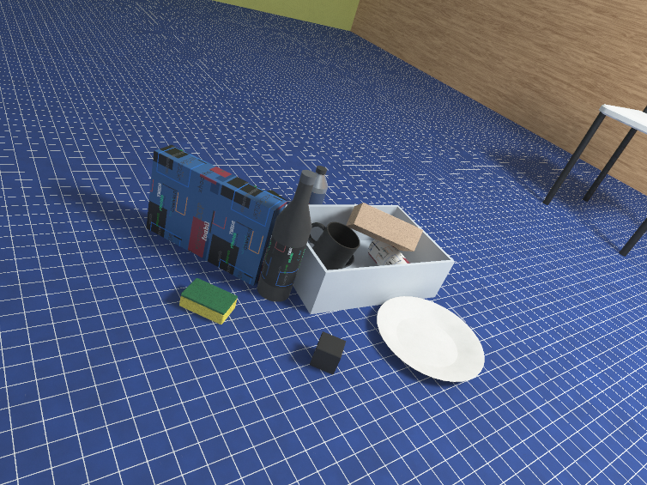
Operator: What distance separates the cube @ (328, 353) from the camera? Reply in plain English.
Robot: The cube @ (328, 353) sits about 86.5 cm away.
Operator: Camera-to-point at (321, 210) range? Reply in plain English.
Robot: Somewhere near 119.2 cm.
Operator: I'm wondering how far the cube @ (328, 353) is from the sponge @ (208, 300). Reply in plain English.
Robot: It comes to 25.8 cm.
Operator: For this image, is the box @ (384, 227) less than 200 cm away from the camera? Yes or no?
Robot: yes
Operator: Estimate depth: the mug @ (332, 249). Reply in plain English.
Robot: That's 106.9 cm.
